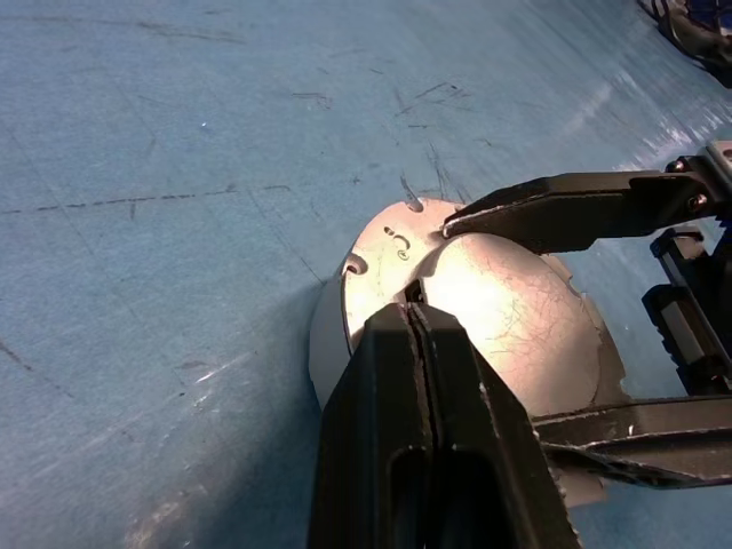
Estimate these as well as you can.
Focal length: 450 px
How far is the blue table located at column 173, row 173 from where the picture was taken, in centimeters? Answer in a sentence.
From where the picture was taken, the blue table located at column 173, row 173 is about 15.0cm away.
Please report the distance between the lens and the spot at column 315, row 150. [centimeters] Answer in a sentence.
From the viewpoint of this photo, the spot at column 315, row 150 is 18.9cm away.
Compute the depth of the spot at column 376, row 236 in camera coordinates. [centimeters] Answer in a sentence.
The spot at column 376, row 236 appears at a camera distance of 12.5cm.
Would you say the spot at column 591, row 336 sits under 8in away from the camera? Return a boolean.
True
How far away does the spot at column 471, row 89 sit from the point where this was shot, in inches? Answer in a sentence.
The distance from the camera to the spot at column 471, row 89 is 11.7in.
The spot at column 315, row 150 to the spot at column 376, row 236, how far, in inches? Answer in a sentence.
The distance of the spot at column 315, row 150 from the spot at column 376, row 236 is about 3.1in.
